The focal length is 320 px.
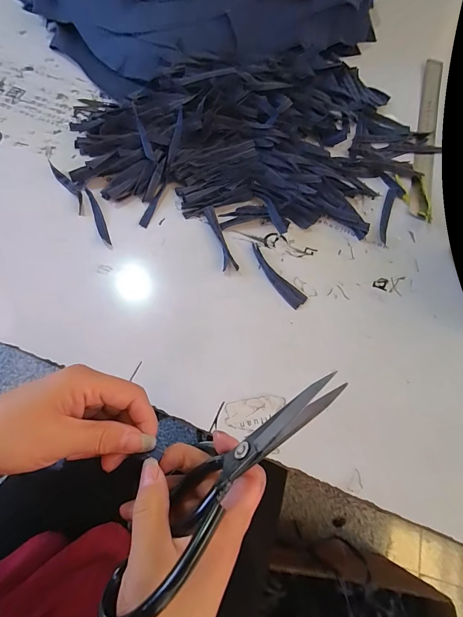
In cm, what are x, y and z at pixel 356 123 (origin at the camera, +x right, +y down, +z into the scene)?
(17.8, -26.3, 45.7)

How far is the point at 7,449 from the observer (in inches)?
7.57

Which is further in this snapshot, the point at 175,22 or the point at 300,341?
the point at 175,22

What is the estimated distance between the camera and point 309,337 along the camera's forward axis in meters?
0.337

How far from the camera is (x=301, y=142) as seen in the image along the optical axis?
1.364 ft

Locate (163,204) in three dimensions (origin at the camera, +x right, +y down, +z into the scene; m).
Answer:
(-0.082, -0.126, 0.390)

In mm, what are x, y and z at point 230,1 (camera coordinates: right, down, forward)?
(-1, -427, 446)

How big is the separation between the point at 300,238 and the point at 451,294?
0.589ft

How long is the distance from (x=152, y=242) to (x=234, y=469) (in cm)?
26.0

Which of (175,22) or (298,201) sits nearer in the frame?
(298,201)

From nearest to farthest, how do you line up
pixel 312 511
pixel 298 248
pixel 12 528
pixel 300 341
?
1. pixel 300 341
2. pixel 298 248
3. pixel 12 528
4. pixel 312 511

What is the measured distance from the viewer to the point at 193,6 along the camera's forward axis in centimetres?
44.9

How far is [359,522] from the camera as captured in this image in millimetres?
928

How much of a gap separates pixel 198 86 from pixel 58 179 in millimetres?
219

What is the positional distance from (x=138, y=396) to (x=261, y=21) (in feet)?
1.761

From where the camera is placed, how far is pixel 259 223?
38.6cm

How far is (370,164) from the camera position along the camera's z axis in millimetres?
419

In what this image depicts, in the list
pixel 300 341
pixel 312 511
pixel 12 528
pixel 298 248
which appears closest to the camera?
pixel 300 341

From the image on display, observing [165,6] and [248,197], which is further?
[165,6]

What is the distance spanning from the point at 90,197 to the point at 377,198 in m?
0.359

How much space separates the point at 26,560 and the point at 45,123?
53.6 centimetres

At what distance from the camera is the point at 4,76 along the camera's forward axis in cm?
46.5

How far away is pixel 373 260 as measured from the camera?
37.5 cm
